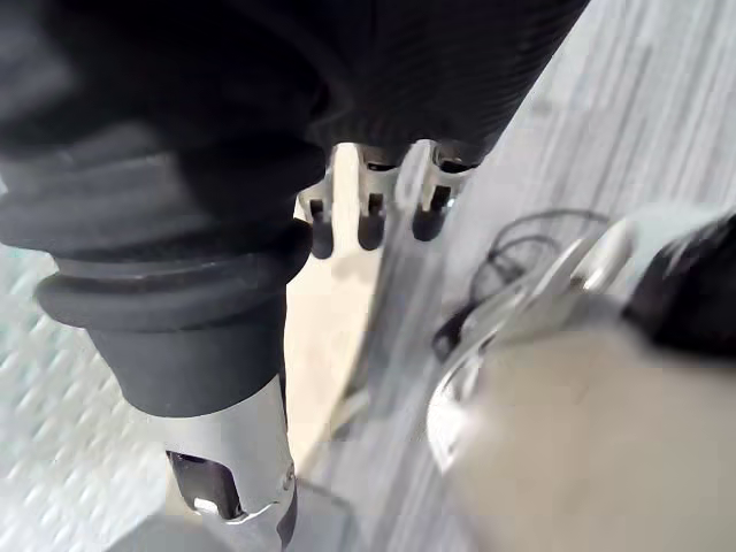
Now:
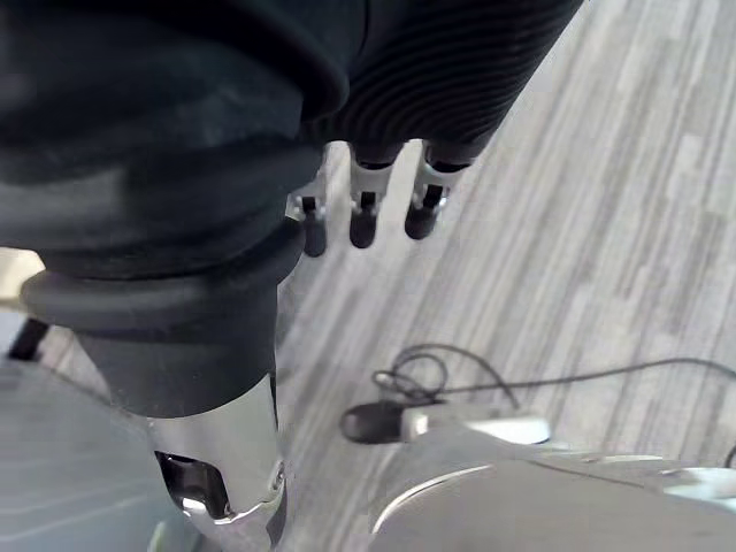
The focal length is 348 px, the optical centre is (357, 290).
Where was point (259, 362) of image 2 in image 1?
on the gripper
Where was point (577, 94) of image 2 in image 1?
[694, 50]
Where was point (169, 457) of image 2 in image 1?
on the gripper
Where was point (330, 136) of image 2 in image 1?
on the gripper
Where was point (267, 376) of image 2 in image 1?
on the gripper
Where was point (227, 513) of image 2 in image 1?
on the gripper
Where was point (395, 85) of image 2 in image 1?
on the gripper
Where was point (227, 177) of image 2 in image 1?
on the gripper
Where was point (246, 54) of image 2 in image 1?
on the gripper
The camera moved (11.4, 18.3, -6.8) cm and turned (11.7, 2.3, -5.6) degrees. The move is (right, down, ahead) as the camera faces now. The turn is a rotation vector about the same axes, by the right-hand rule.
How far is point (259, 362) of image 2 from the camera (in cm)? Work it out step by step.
Same point in image 1: it moves with the camera, so can't triangulate
Estimated depth ≈ 7.0 cm
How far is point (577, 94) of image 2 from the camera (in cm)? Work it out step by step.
Same point in image 1: (694, 50)
Lens distortion: too large to triangulate
Estimated depth ≈ 71.4 cm
